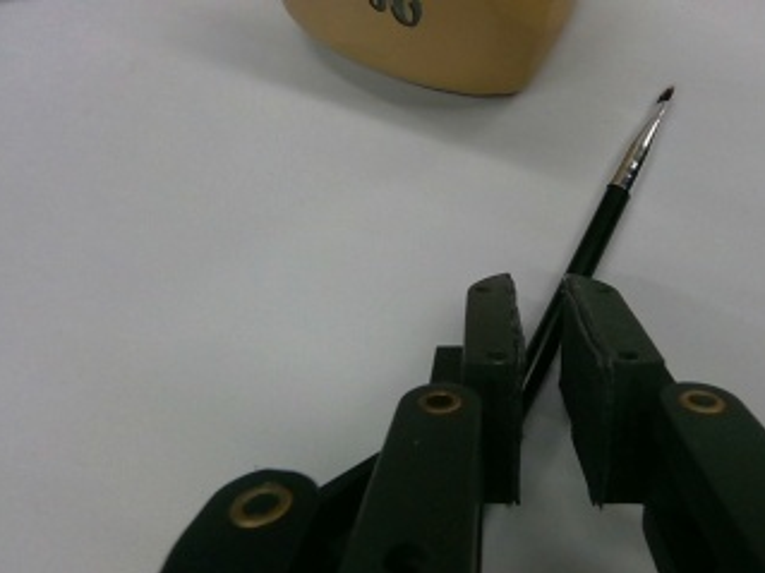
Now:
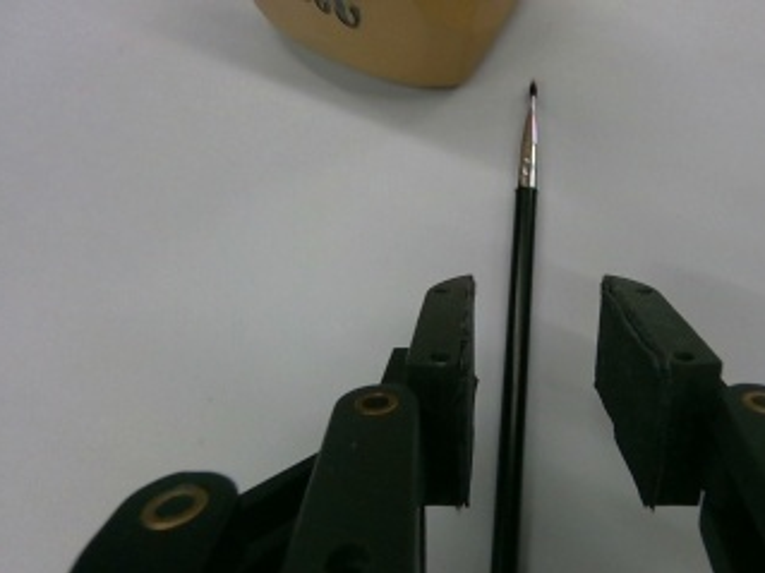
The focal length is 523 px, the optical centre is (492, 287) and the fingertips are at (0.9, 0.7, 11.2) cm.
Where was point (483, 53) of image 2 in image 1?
[542, 57]
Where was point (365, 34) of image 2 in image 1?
[424, 34]
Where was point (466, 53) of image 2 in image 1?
[532, 54]
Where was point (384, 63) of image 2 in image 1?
[442, 68]
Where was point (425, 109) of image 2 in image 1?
[482, 119]
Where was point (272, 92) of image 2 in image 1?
[307, 107]
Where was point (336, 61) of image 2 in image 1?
[382, 69]
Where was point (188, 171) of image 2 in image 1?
[214, 197]
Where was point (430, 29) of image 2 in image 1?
[499, 26]
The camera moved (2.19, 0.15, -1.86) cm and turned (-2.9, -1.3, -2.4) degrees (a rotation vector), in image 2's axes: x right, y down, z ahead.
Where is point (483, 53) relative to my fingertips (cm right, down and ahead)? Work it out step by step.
Match in image 1: (542, 57)
Lens distortion: small
Without the rotation = (542, 57) rotated by (2.9, 1.3, 2.4) degrees = (566, 27)
Shift in x = 566 - 483 = 83 px
Pixels from centre = 566 - 492 = 74 px
Depth = (focal length * move right - pixels from centre * move ahead) / shift = (523 * 2.19 - 74 * (-1.86)) / 83 = (1145.37 - (-137.64)) / 83 = 1283.01 / 83 = 15.5 cm
Right of the camera = (x - centre x) * depth / focal length = (483 - 492) * 15.5 / 523 = -0.3 cm
Down from the camera = (y - centre y) * depth / focal length = (53 - 287) * 15.5 / 523 = -6.9 cm
From the fingertips = (right, down, depth) - fingertips = (-0.3, -6.9, 15.5) - (0.9, 0.7, 11.2) = (-1.2, -7.6, 4.3) cm
Between the fingers? no
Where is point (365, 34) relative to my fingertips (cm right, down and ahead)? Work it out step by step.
Match in image 1: (424, 34)
Lens distortion: small
Without the rotation = (424, 34) rotated by (2.9, 1.3, 2.4) degrees = (446, -1)
Shift in x = 446 - 365 = 81 px
Pixels from centre = 446 - 492 = -46 px
Depth = (focal length * move right - pixels from centre * move ahead) / shift = (523 * 2.19 - (-46) * (-1.86)) / 81 = (1145.37 - 85.56) / 81 = 1059.81 / 81 = 13.1 cm
Right of the camera = (x - centre x) * depth / focal length = (365 - 492) * 13.1 / 523 = -3.2 cm
Down from the camera = (y - centre y) * depth / focal length = (34 - 287) * 13.1 / 523 = -6.3 cm
From the fingertips = (right, down, depth) - fingertips = (-3.2, -6.3, 13.1) - (0.9, 0.7, 11.2) = (-4.1, -7.0, 1.9) cm
Between the fingers? no
